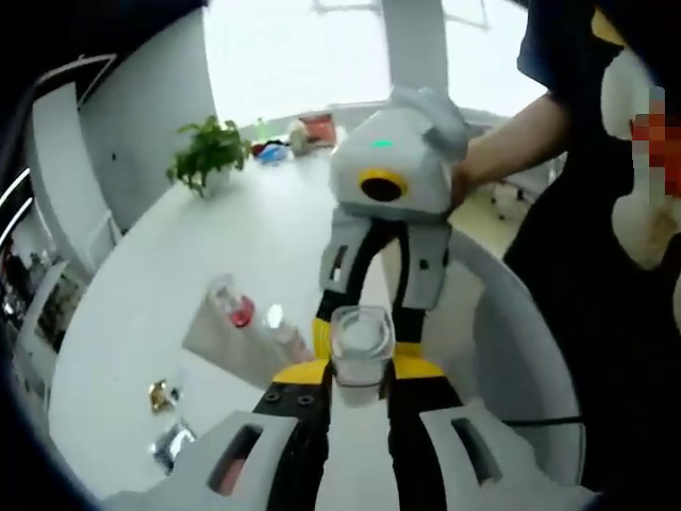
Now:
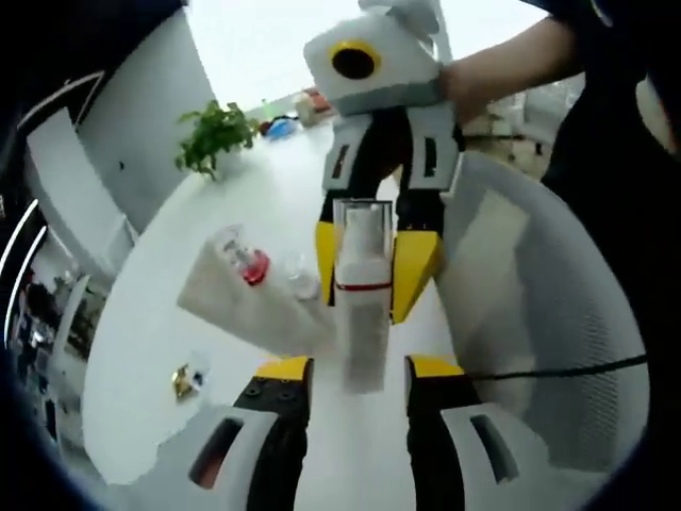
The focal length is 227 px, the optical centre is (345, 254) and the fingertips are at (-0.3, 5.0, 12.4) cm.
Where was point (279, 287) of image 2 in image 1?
[261, 332]
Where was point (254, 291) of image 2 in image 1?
[240, 333]
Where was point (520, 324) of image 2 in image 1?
[473, 374]
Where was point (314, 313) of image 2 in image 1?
[289, 353]
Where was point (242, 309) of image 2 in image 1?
[229, 349]
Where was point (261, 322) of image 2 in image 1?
[245, 359]
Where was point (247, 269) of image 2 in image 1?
[235, 314]
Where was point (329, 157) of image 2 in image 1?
[326, 253]
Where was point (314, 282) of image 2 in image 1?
[292, 331]
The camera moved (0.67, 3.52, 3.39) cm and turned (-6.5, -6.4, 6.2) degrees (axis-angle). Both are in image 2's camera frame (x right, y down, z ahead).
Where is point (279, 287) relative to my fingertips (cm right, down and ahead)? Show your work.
Same point in image 1: (261, 332)
Lens distortion: too large to triangulate
Estimated depth ≈ 23.4 cm
Right of the camera ≈ -7.1 cm
Down from the camera ≈ 3.5 cm
From the fingertips = (right, down, depth) − fingertips = (-7.1, 3.5, 23.4) − (-0.3, 5.0, 12.4) = (-6.8, -1.5, 11.0) cm
Would the fingertips close on that exact spot? no
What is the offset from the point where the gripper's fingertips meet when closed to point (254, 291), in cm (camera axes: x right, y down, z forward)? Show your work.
Same point in image 1: (240, 333)
Lens distortion: too large to triangulate
Estimated depth ≈ 20.0 cm
Right of the camera ≈ -8.6 cm
Down from the camera ≈ 3.4 cm
From the fingertips = (right, down, depth) − fingertips = (-8.6, 3.4, 20.0) − (-0.3, 5.0, 12.4) = (-8.3, -1.6, 7.6) cm
Would the fingertips close on that exact spot? no
